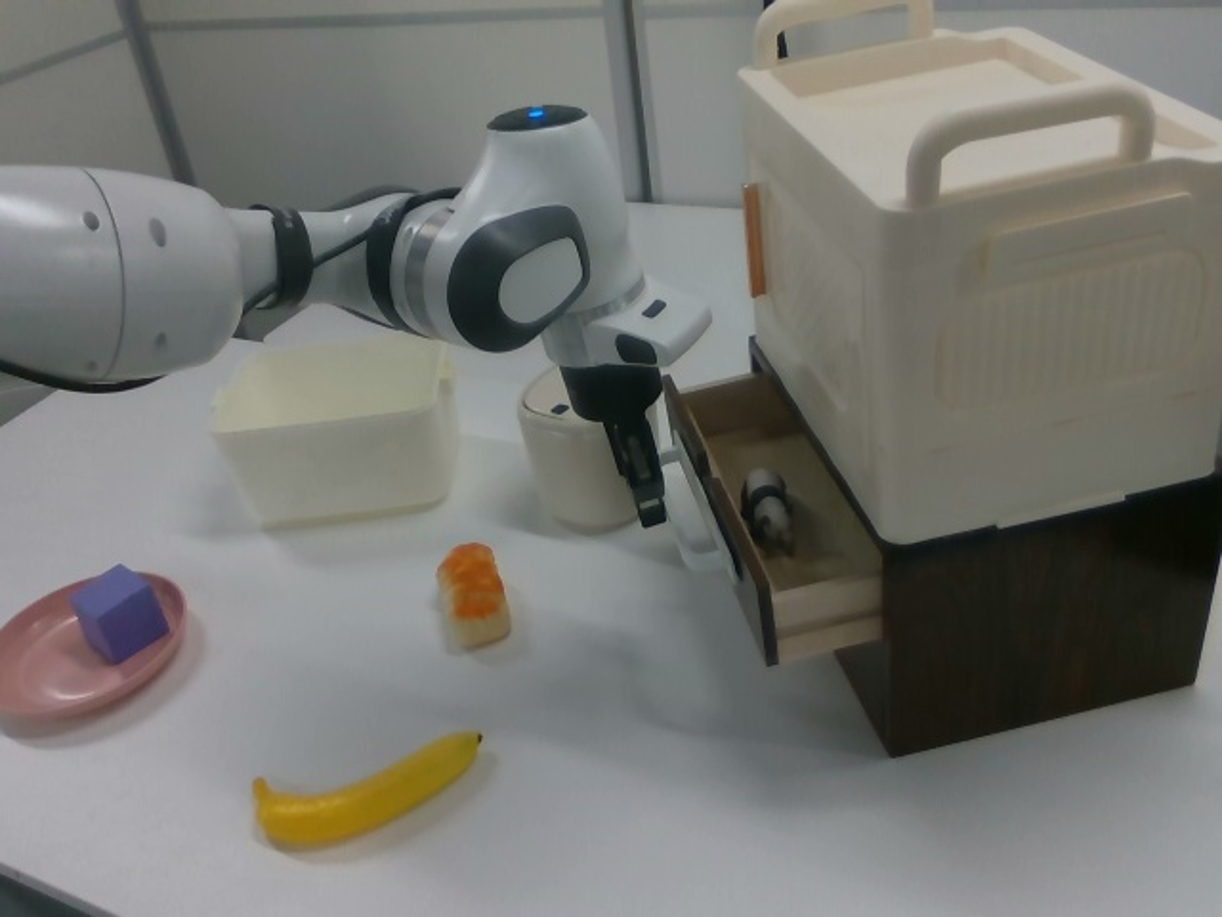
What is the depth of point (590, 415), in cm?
88.0
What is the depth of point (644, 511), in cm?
95.5
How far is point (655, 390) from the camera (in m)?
0.88
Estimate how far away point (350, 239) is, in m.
0.79
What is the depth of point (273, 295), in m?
0.75
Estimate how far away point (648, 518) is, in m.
0.96
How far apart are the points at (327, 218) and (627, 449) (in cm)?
27.7
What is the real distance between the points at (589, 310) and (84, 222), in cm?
35.5
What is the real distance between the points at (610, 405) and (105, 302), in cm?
39.8
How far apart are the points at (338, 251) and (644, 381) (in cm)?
24.0
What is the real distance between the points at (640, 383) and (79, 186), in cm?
42.2
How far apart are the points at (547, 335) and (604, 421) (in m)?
0.08
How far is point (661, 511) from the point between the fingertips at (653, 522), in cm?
1.7
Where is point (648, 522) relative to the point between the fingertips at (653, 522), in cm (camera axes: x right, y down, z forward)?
-0.5, -0.1, -1.8
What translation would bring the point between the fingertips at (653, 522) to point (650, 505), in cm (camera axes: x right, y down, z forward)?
-0.4, -1.6, -2.4
